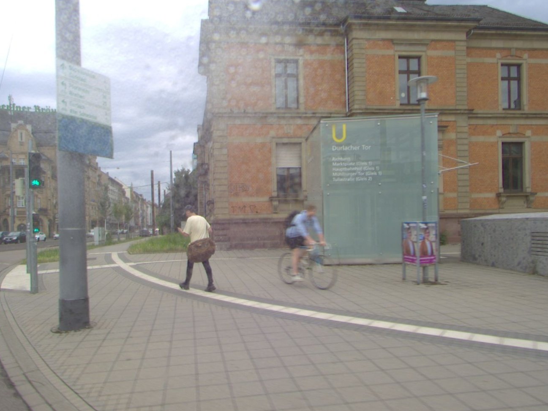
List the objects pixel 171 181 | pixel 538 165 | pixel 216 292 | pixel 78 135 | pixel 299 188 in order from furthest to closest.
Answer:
pixel 171 181
pixel 538 165
pixel 299 188
pixel 216 292
pixel 78 135

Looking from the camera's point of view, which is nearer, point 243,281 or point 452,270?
point 243,281

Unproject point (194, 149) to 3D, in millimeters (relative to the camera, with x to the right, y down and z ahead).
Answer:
(-10322, -6957, 52871)

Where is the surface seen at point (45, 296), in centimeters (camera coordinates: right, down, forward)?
(-499, 189, 847)

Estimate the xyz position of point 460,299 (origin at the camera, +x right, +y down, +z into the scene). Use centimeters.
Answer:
(313, 154, 737)

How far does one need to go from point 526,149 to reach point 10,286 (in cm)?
2524

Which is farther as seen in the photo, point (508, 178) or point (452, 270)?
point (508, 178)

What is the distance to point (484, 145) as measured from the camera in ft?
77.5

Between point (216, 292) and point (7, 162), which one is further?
point (7, 162)

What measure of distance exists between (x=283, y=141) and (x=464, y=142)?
30.1ft

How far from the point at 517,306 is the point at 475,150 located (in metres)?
18.6

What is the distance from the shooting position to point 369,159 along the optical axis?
12657 millimetres

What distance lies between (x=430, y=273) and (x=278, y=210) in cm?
1236

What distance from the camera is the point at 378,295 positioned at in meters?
7.78

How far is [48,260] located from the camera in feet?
56.8

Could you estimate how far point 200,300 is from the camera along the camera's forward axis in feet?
24.8

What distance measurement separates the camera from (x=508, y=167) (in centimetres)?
2643

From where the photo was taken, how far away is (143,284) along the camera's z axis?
9.64 metres

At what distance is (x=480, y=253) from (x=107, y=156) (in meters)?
10.4

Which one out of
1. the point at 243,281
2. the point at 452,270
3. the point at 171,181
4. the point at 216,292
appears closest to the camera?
the point at 216,292

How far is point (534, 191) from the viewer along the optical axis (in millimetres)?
24116

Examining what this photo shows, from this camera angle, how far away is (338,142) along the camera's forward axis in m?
12.6

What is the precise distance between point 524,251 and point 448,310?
5032 mm
